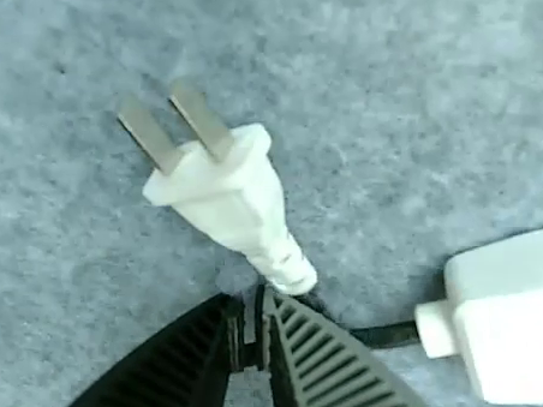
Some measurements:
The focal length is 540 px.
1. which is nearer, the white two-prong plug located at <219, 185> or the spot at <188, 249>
The white two-prong plug located at <219, 185>.
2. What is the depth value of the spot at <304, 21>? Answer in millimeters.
Approx. 91mm.
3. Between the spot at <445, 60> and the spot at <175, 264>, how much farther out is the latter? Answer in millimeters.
Approx. 32mm.
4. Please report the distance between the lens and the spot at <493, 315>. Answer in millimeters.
Approx. 100mm.
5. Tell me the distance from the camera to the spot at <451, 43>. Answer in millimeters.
Approx. 90mm.
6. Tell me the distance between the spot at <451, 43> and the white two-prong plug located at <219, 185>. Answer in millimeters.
Approx. 45mm.
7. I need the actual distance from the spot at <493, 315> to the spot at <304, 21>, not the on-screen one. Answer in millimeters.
Approx. 63mm.
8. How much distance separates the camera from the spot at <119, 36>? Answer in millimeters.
Approx. 97mm.
